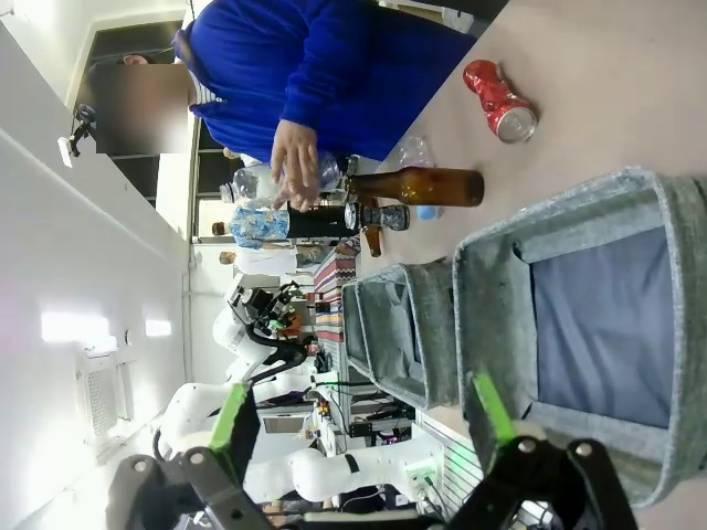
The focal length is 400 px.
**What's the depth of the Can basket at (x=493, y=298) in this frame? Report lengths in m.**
0.454 metres.

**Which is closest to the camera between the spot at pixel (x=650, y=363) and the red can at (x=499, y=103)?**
The spot at pixel (x=650, y=363).

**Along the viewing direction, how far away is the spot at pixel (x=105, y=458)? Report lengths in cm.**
238.2 centimetres.

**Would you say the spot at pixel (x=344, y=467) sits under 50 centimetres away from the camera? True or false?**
False.

